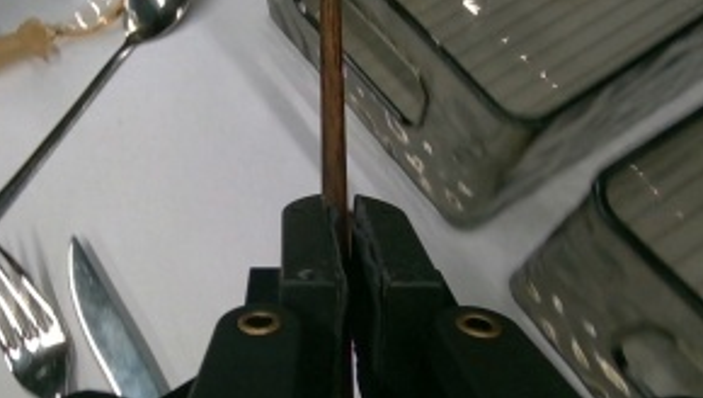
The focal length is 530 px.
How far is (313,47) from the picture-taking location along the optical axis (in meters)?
0.231

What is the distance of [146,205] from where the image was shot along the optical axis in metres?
0.214

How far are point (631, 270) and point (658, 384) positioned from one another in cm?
4.0

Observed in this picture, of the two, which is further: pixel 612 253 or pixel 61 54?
pixel 61 54

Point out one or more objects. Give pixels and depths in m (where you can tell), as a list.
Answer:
- bin [522,54]: 0.251 m
- fork [15,314]: 0.191 m
- chopstick [330,64]

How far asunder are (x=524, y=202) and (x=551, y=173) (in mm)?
15

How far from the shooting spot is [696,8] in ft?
0.867

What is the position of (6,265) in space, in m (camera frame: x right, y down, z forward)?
(-0.141, 0.027, 0.199)

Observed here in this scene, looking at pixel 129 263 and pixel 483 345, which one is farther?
pixel 129 263

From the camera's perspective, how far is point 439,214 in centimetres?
21.5

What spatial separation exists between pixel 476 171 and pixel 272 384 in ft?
0.437

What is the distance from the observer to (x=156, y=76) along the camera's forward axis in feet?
0.803

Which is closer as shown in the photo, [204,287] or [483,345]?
[483,345]

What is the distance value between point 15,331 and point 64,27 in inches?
6.10

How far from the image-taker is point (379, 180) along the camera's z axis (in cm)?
22.1

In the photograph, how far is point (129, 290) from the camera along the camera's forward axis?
0.648 ft

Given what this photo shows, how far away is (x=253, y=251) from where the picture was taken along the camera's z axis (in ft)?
0.676

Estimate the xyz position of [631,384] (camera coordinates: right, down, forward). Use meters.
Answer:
(0.081, 0.054, 0.165)
